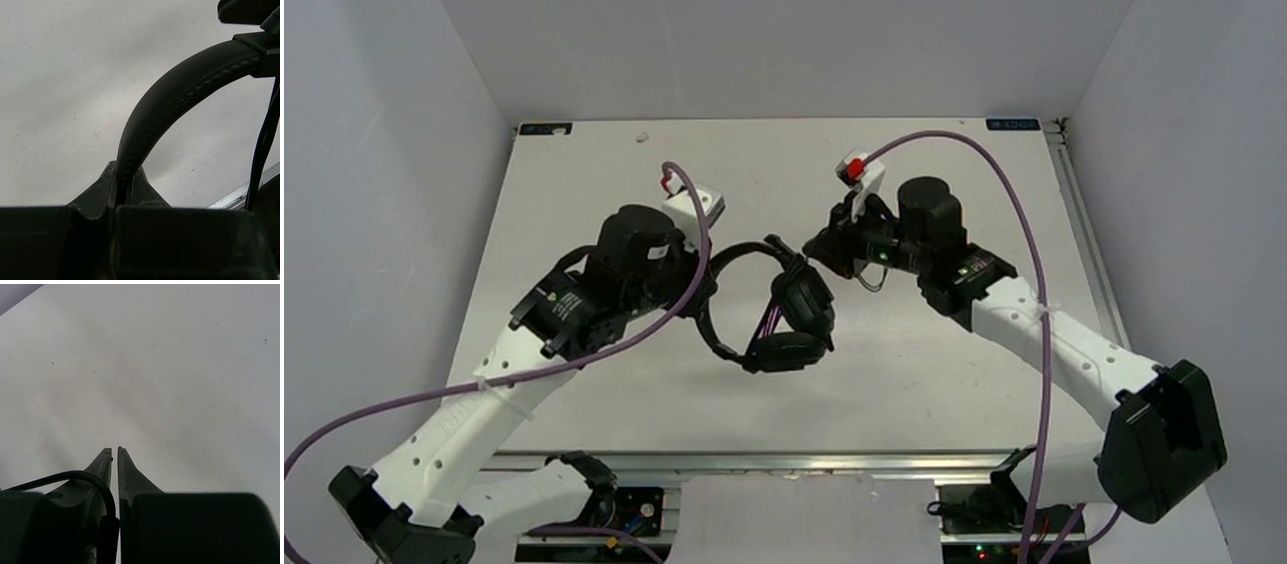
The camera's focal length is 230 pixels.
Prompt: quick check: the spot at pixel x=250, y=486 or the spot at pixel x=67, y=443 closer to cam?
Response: The spot at pixel x=250, y=486

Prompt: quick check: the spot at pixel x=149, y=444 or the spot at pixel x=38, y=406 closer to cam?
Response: The spot at pixel x=149, y=444

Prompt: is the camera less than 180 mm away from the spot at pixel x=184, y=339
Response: No

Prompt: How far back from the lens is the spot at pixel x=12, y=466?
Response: About 406 mm

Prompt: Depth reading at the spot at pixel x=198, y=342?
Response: About 430 mm

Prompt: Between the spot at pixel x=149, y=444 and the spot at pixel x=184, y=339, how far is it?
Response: About 214 mm

